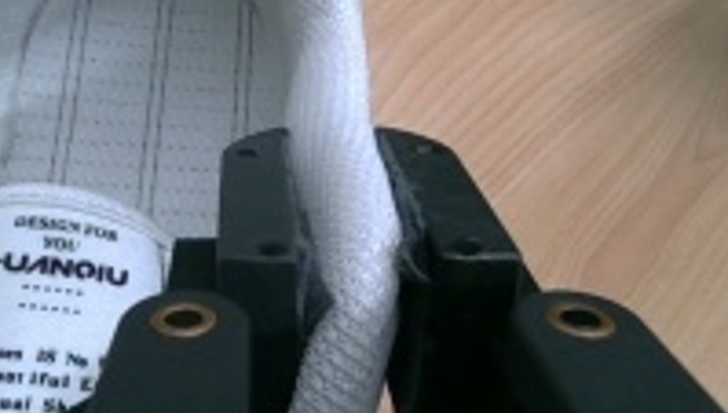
Of the two, the white shoe at (31, 115) and the point at (638, 195), which is closest to the camera?
A) the white shoe at (31, 115) B) the point at (638, 195)
Answer:
A)
So is the point at (199, 363) further from the camera than 0.1 m, would you say?
A) No B) Yes
Answer:
A)
Check whether the distance from the camera to the point at (177, 67) is below 0.22 m.
A) Yes B) No
Answer:
A)
Farther one, the point at (693, 275) or the point at (60, 228)?
A) the point at (60, 228) B) the point at (693, 275)
Answer:
B)
